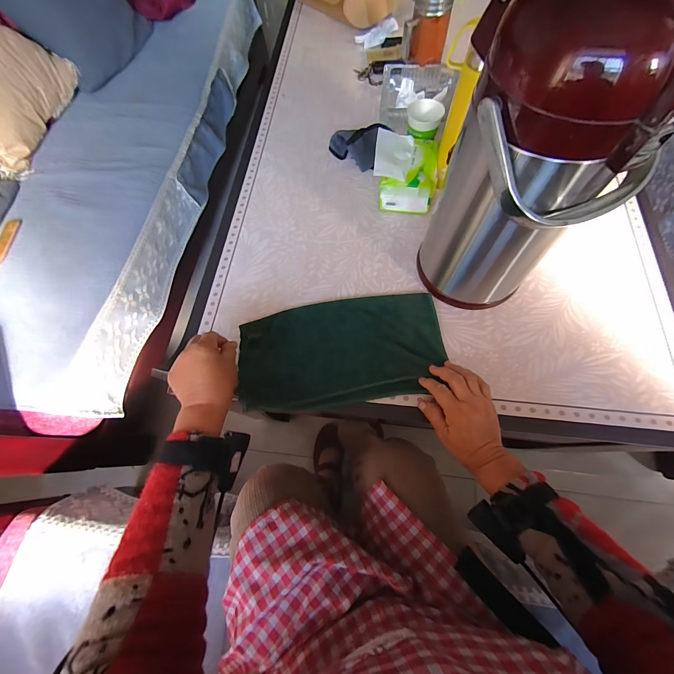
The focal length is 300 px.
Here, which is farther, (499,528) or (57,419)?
(57,419)

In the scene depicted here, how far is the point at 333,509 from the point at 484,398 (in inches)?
20.12

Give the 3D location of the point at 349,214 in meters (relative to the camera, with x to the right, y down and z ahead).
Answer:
(0.026, -0.255, 0.621)

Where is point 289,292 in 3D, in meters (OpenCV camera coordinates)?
(-0.087, -0.082, 0.551)

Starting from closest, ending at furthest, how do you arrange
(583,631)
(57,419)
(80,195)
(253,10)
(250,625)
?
(583,631)
(250,625)
(57,419)
(80,195)
(253,10)

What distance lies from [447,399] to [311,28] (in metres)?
1.165

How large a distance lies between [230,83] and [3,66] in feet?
2.096

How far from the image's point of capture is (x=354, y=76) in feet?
2.632

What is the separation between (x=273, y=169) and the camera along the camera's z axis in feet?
2.235

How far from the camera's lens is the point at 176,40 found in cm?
111.7

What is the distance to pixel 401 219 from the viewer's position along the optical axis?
0.605m

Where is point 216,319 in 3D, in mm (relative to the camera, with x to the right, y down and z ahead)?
(-218, -32, 542)

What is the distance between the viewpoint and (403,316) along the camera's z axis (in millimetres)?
518

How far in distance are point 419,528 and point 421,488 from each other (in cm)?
5.1

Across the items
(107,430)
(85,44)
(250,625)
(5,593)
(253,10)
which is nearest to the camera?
(250,625)

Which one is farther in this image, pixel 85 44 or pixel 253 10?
pixel 253 10

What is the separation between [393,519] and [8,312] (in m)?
0.904

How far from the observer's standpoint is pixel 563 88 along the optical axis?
0.830ft

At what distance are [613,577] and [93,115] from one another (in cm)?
151.8

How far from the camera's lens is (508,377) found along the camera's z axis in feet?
1.568

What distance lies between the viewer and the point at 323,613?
0.389 meters

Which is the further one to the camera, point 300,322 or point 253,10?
point 253,10

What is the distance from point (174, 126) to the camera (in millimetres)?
964
